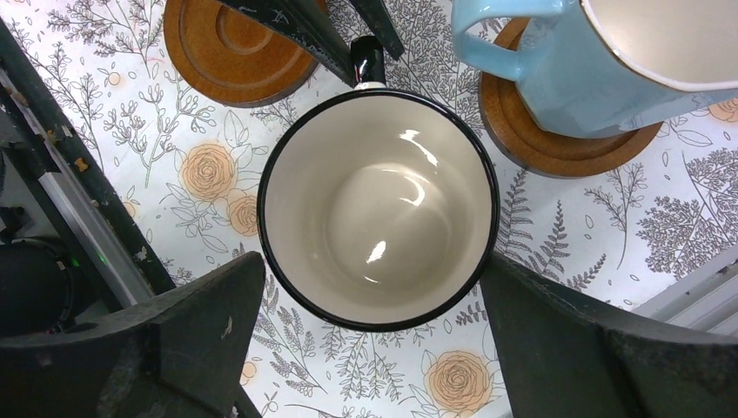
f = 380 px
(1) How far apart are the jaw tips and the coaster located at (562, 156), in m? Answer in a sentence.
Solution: The distance separating the coaster located at (562, 156) from the fingertips is 0.146 metres.
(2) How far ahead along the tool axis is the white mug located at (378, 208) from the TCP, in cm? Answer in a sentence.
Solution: Ignoring sideways offset, the white mug located at (378, 208) is ahead of the fingertips along the tool axis by 2.3 centimetres.
